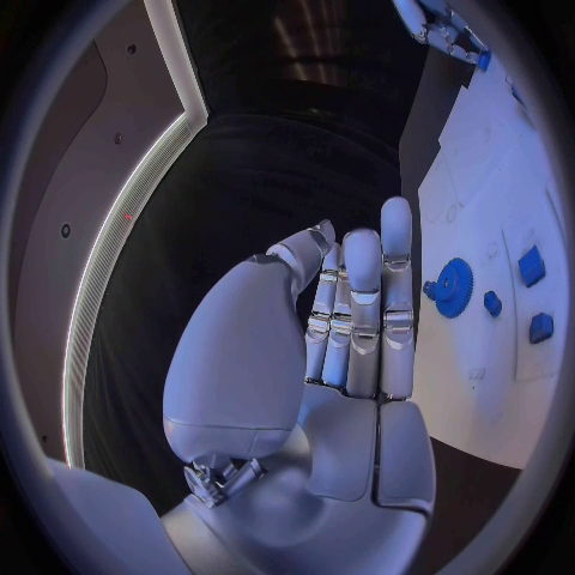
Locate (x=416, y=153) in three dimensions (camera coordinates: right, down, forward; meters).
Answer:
(0.354, -0.302, 0.317)

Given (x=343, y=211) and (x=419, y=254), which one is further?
(x=343, y=211)

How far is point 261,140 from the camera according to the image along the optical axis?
850 mm

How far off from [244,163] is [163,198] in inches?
23.64

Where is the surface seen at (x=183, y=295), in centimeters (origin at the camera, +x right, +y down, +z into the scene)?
(-47.0, 2.5, 63.6)

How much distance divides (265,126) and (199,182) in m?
0.53

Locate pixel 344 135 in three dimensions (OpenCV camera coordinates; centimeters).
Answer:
(31.9, -71.9, 77.5)

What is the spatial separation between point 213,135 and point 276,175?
74.0cm

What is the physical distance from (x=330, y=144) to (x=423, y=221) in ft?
2.47

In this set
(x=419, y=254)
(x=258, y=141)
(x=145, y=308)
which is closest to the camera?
(x=419, y=254)

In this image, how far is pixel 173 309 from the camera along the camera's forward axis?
2.050ft

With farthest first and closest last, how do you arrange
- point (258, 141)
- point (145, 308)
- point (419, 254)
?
point (258, 141) > point (145, 308) > point (419, 254)

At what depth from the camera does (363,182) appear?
69.1cm

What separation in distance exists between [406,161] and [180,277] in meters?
0.97

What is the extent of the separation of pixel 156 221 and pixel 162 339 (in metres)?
0.61

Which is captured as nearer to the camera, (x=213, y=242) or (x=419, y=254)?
(x=419, y=254)

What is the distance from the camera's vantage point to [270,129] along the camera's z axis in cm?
87.3

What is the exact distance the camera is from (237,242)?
673 mm

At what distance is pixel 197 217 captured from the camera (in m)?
0.74

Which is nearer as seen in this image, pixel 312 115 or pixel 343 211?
pixel 343 211

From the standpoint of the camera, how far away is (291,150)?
79.3 centimetres

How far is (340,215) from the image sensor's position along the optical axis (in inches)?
26.18

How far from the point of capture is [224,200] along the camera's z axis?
2.448 feet
